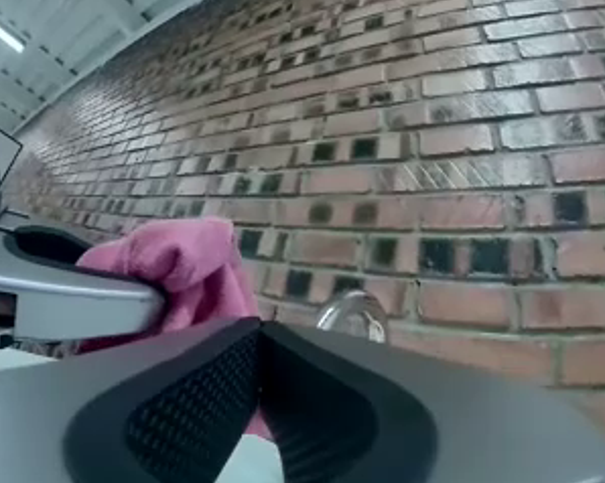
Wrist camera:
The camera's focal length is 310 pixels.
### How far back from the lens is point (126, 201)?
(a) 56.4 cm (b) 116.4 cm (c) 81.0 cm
c

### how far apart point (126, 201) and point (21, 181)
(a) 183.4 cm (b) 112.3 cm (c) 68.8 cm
a

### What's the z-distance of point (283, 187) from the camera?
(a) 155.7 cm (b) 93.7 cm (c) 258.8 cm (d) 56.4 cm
d

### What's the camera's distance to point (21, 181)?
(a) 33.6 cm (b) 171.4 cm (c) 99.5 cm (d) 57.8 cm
b

